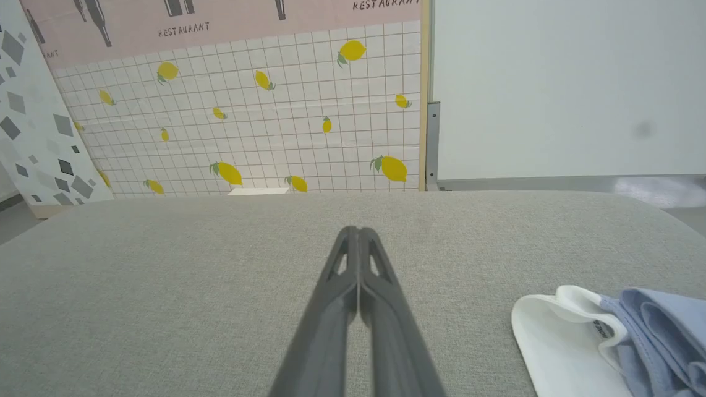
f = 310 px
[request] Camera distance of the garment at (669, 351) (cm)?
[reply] 18.5 cm.
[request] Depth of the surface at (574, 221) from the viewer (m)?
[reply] 0.389 m.
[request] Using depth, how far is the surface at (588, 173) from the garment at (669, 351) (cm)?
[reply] 114.7 cm.
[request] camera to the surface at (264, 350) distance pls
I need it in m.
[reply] 0.252 m.
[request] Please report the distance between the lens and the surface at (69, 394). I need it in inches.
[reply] 9.2 in.
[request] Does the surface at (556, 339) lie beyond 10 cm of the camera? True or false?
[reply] True.
